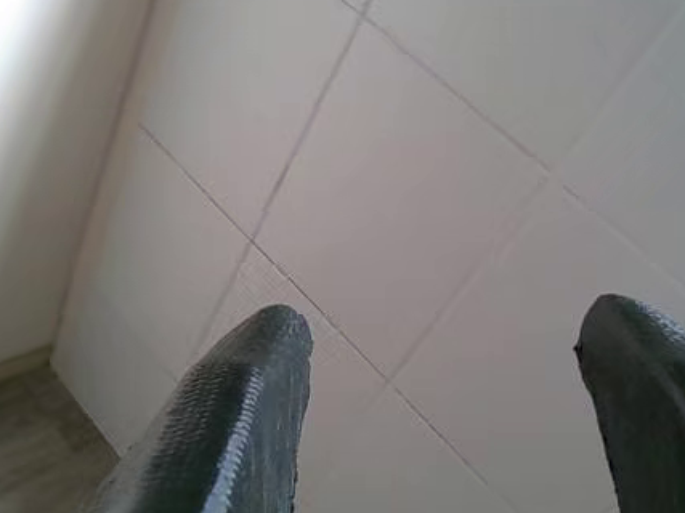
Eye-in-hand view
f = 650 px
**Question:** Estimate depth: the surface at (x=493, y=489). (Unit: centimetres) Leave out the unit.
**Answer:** 54.7

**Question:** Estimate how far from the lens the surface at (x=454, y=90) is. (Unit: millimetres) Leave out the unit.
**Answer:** 486

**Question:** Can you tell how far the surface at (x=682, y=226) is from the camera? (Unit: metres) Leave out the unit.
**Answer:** 0.407

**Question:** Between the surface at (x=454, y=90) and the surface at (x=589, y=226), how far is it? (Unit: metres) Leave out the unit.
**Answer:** 0.143

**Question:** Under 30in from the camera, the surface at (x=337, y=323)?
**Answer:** yes

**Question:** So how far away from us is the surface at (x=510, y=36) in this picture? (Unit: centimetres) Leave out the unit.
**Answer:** 44.9

